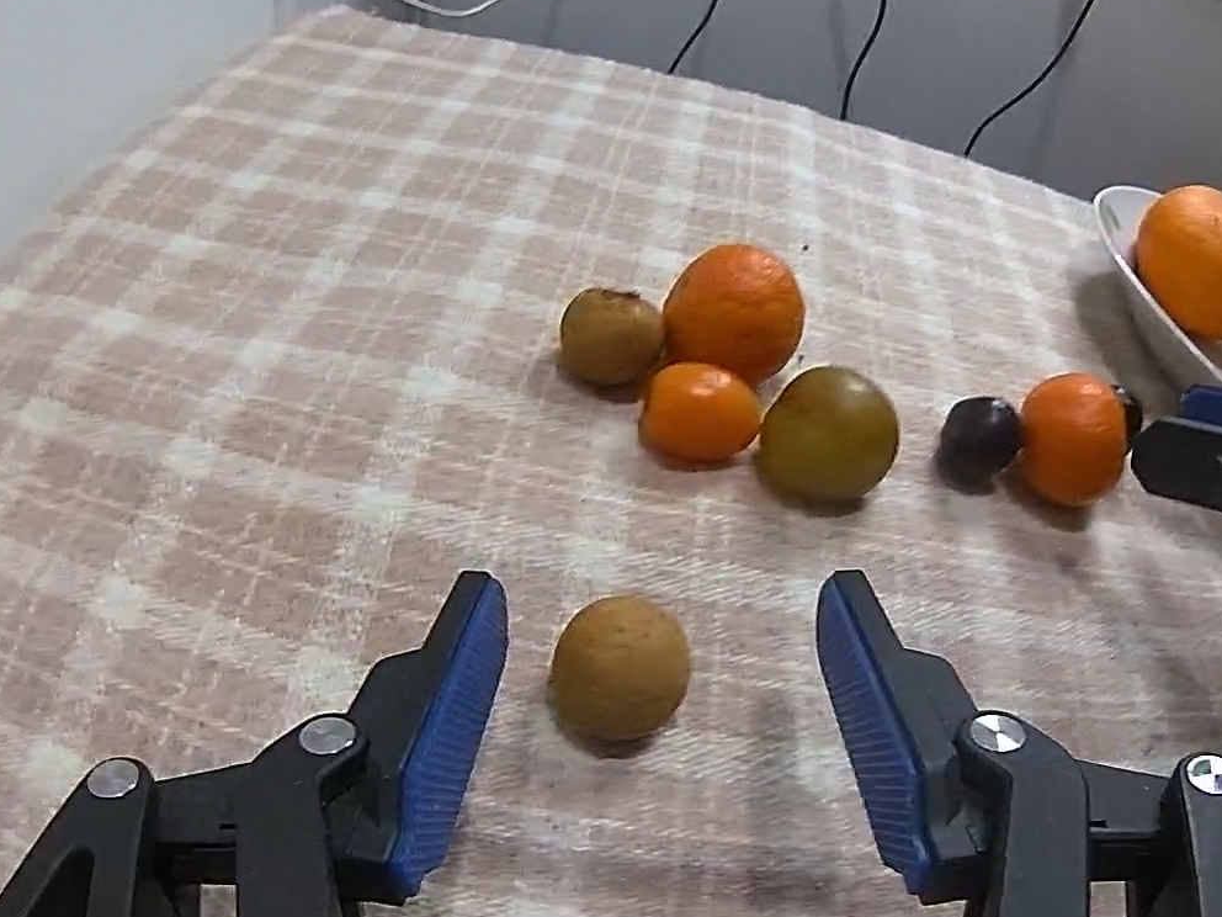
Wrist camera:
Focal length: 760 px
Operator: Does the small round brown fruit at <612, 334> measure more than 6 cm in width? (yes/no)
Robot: No.
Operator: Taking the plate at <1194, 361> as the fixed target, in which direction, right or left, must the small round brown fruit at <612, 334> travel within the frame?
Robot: Right.
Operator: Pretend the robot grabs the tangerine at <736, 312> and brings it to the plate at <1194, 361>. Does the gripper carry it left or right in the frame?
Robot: Right.
